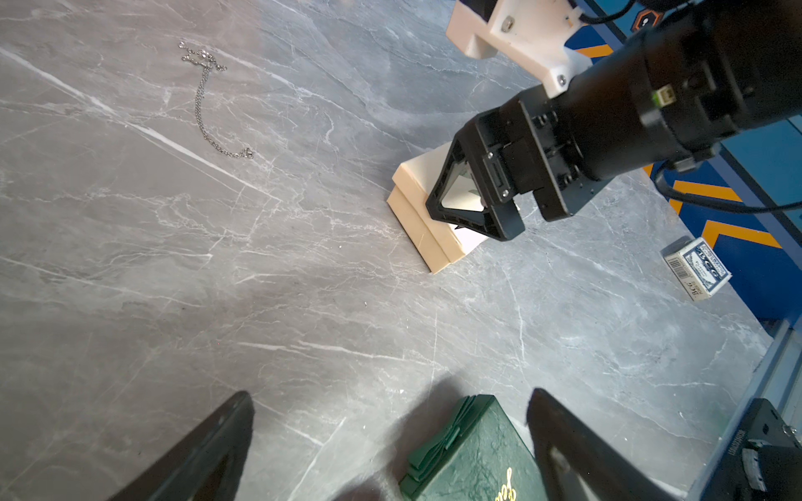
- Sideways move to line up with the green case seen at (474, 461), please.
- Right 54 mm.
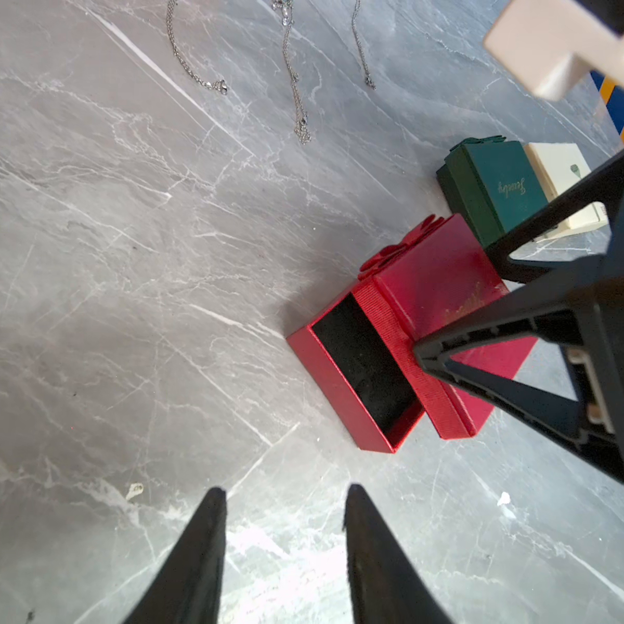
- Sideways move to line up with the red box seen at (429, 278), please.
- Right 72 mm.
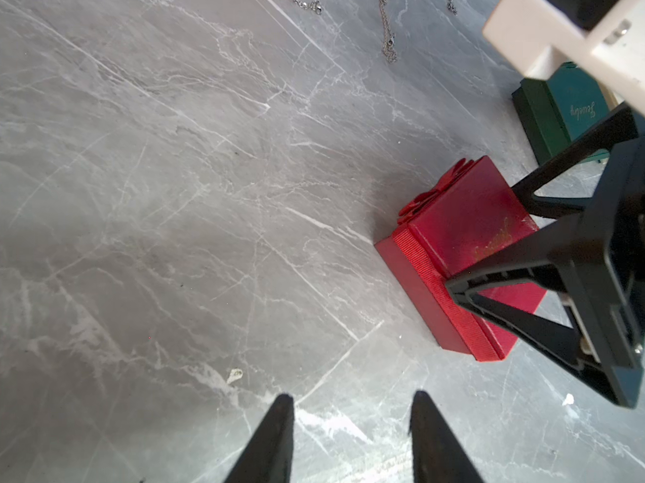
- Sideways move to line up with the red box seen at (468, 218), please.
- Right 67 mm.
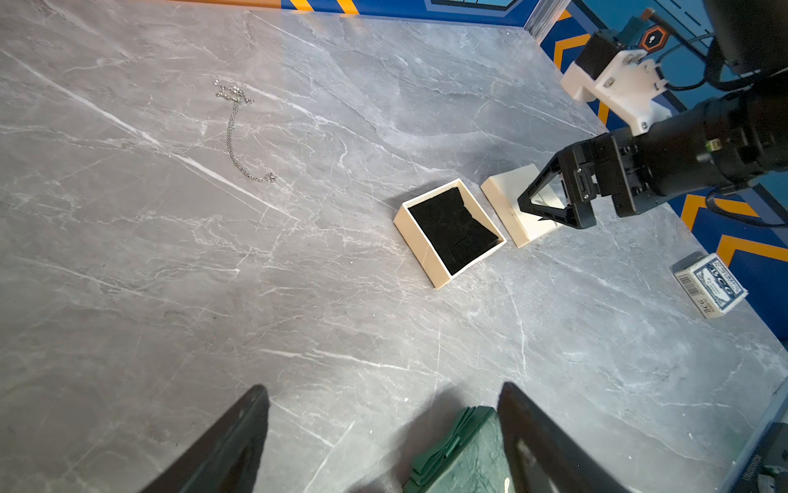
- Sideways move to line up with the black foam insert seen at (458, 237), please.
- Right 76 mm.
